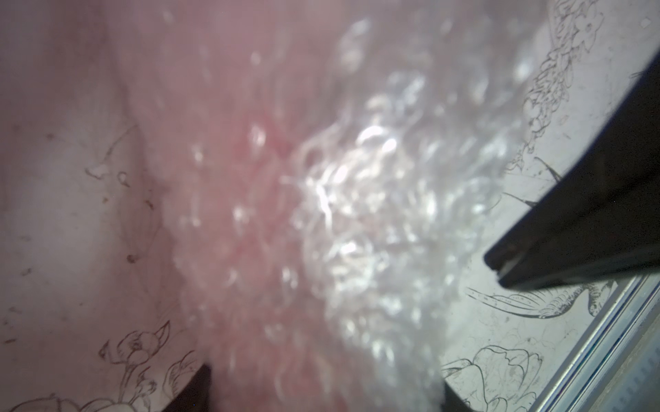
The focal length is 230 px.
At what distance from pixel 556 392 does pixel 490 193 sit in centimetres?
19.6

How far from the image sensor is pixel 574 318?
0.176m

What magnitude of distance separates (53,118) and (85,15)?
0.096 feet

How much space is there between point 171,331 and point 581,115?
0.231 metres

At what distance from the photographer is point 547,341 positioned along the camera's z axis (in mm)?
172

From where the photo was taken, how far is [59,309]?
7.9 cm

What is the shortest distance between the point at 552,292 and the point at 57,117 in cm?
26.9

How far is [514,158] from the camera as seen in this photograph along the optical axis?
0.408 ft

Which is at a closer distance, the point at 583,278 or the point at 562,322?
the point at 583,278

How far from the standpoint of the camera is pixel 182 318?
92mm

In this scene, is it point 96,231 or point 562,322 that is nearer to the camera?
point 96,231

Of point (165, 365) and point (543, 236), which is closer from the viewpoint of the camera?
point (543, 236)

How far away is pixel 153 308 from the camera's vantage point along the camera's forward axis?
0.088 m

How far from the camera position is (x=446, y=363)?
14.4 cm

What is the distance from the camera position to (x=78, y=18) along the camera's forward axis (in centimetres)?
6.5

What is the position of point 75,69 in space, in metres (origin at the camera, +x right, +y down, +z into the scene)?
(-0.072, -0.036, 0.067)

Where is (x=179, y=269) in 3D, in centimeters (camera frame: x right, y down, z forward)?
(-5.3, 2.4, 8.7)

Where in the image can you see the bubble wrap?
[357, 214]
